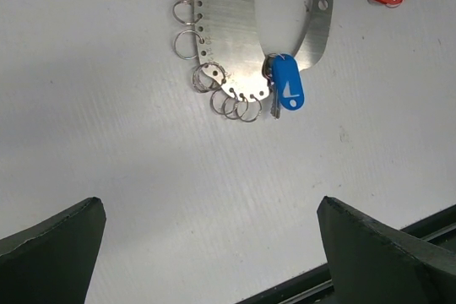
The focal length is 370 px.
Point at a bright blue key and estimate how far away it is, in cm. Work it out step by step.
Position in the image: (285, 68)
Endpoints: (281, 54), (292, 109)
Apparent span = √((292 − 281)² + (109 − 54)²) = 56 px
True span ≈ 4.7 cm
Depth = focal length × true span ÷ apparent span = 370 × 4.7 ÷ 56 = 31.1 cm
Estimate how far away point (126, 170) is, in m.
0.301
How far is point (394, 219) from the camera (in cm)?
36.8
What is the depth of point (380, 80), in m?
0.339
